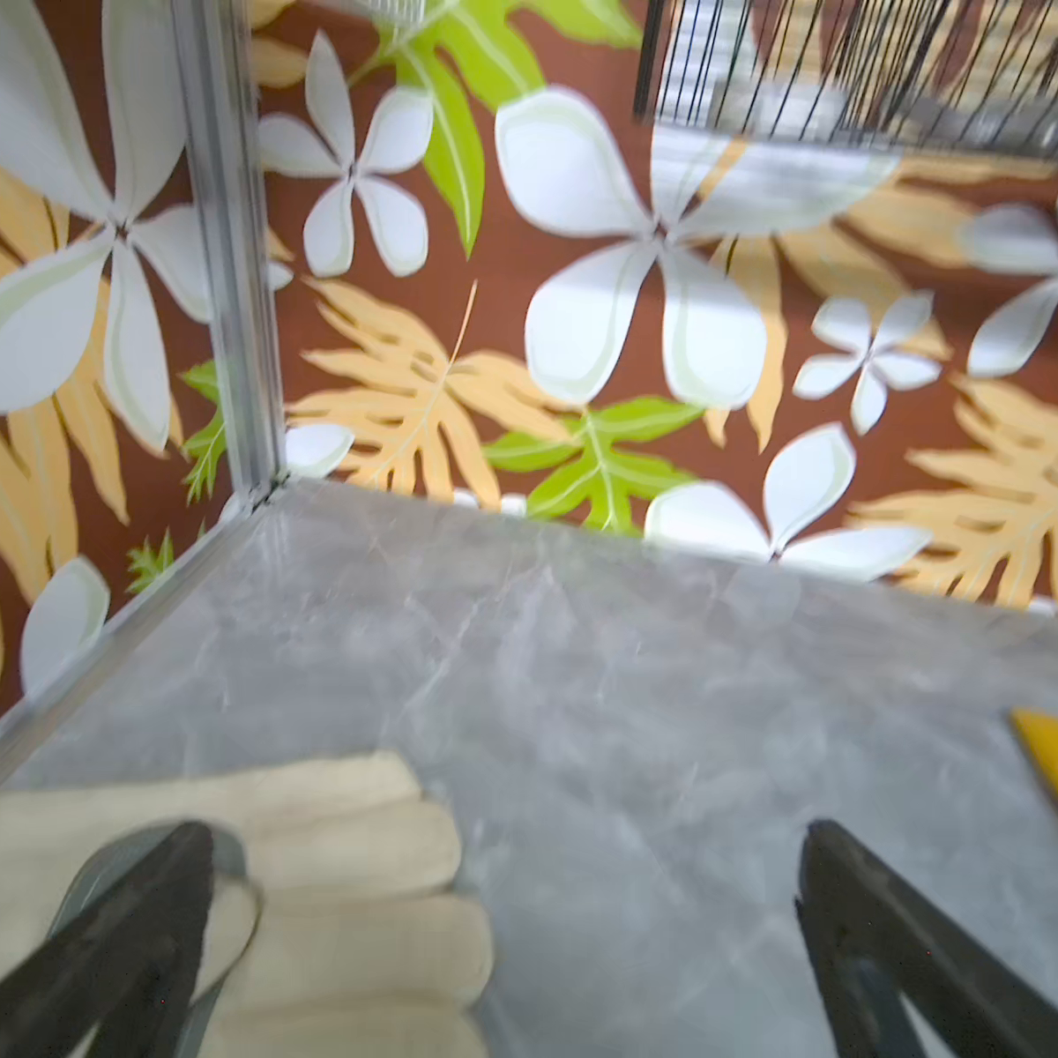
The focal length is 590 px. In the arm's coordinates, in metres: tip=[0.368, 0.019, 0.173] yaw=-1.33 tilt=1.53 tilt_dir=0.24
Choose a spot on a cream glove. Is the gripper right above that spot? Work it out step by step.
Cream glove: at (304, 825)
Where the gripper would land: below the image
Gap right in the image ≈ -0.069 m
Gap up in the image ≈ 0.108 m
Image right, in the arm's axes = (cos(yaw), sin(yaw)) = (cos(-1.33), sin(-1.33)) = (0.238, -0.971)
Image up, in the arm's axes = (-sin(yaw), cos(yaw)) = (0.971, 0.238)
Move = gap right · image right + gap up · image up = -0.069 · (0.238, -0.971) + 0.108 · (0.971, 0.238) = (0.088, 0.093) m
Goal = tip + move = (0.368, 0.019) + (0.088, 0.093) = (0.456, 0.112) m
Length of the move = √(0.088² + 0.093²) = 0.128 m
Lined up (within 0.02 m)? 0.128 ≥ 0.02, so no
